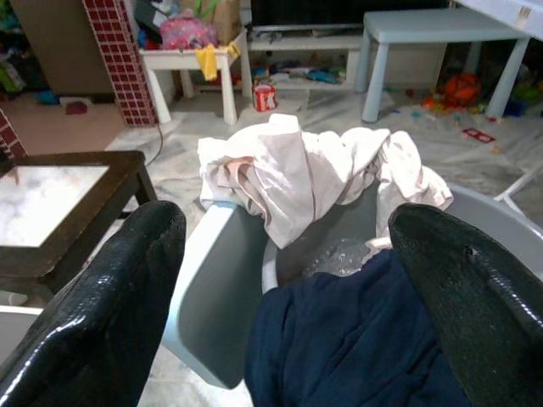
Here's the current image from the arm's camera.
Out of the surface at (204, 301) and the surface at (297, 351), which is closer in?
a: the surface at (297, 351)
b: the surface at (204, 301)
a
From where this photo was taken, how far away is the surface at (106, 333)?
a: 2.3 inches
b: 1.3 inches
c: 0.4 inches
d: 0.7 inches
a
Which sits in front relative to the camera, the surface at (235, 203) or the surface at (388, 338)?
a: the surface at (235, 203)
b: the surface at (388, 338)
b
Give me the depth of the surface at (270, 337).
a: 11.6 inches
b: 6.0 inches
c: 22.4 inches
a
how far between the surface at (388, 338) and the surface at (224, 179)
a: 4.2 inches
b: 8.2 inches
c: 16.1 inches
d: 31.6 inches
b
